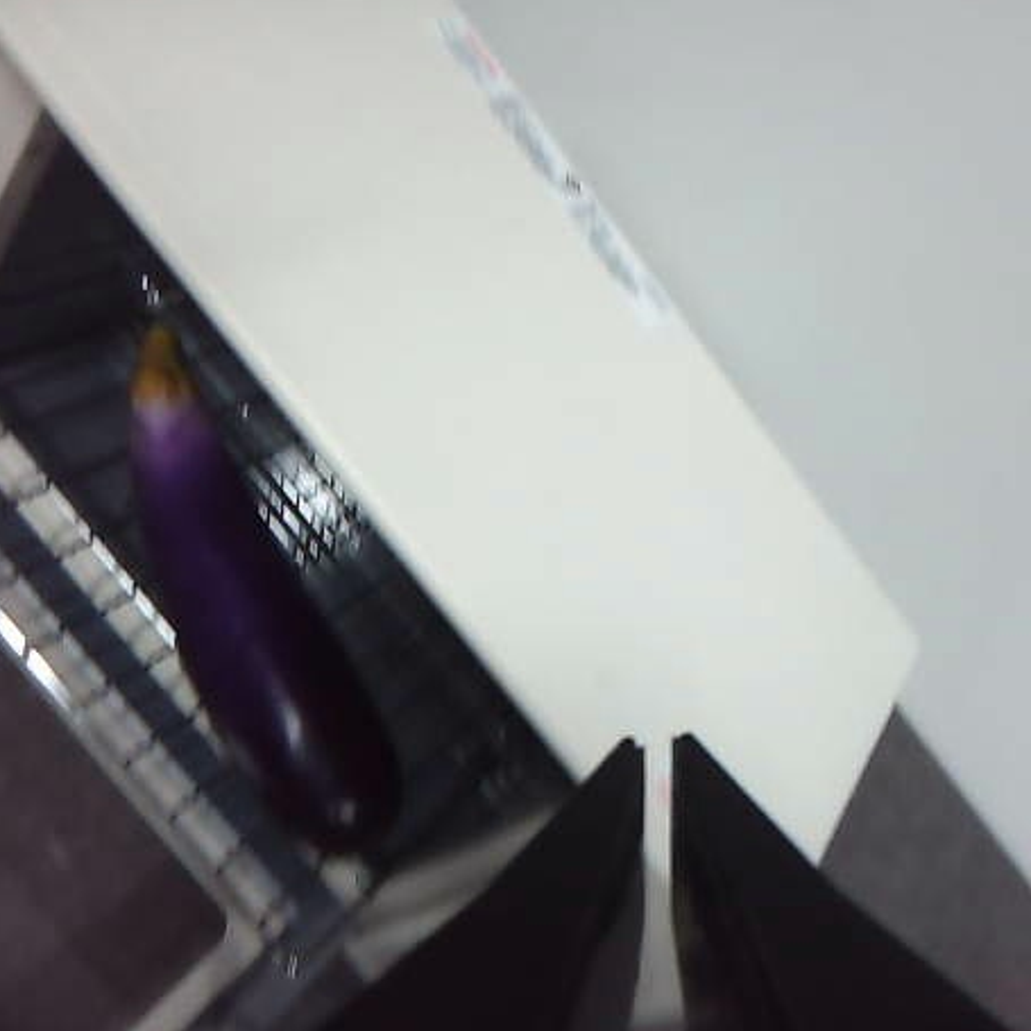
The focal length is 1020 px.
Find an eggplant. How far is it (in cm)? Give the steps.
Position in the image: (284, 696)
Endpoints: (132, 414), (364, 845)
Size in the image = √((364 − 132)² + (845 − 414)²) = 489 px
Real size ≈ 17.2 cm
Distance from the camera = focal length × real size / size in the image = 1020 × 17.2 / 489 = 35.9 cm
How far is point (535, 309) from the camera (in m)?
0.36
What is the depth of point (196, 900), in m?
0.40
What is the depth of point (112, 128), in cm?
26.7
